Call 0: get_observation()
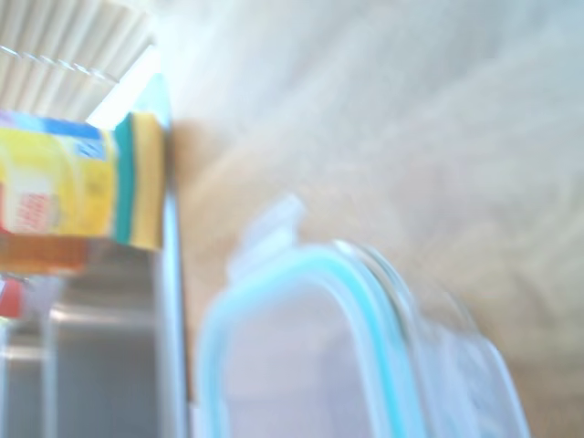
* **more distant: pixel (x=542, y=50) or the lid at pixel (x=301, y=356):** The lid at pixel (x=301, y=356).
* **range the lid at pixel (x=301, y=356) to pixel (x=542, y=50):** 7 inches.
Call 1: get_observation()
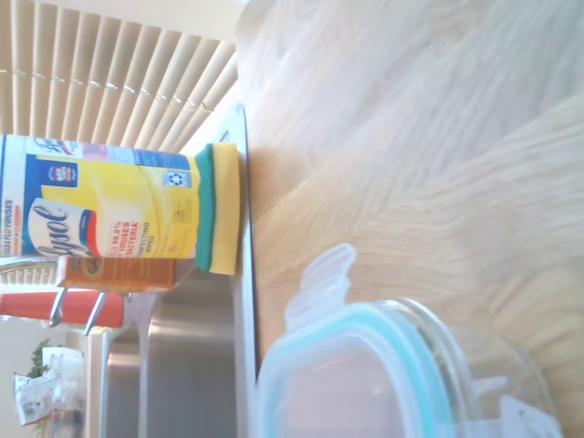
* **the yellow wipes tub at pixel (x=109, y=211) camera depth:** 19 inches.
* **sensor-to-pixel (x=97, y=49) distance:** 24 inches.
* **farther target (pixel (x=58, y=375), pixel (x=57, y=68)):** Pixel (x=58, y=375).
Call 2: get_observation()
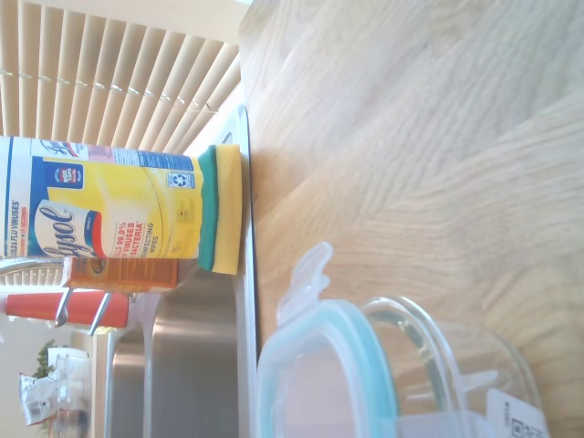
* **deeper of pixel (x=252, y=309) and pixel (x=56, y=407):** Pixel (x=56, y=407).
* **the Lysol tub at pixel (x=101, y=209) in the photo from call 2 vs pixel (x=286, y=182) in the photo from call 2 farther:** The Lysol tub at pixel (x=101, y=209) in the photo from call 2.
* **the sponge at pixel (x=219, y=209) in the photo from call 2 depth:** 17 inches.
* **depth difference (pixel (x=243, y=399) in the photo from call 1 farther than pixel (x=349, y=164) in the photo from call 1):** 4 inches.
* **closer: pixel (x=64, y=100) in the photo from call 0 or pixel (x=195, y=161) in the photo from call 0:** Pixel (x=195, y=161) in the photo from call 0.
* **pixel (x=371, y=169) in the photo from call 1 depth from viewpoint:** 11 inches.
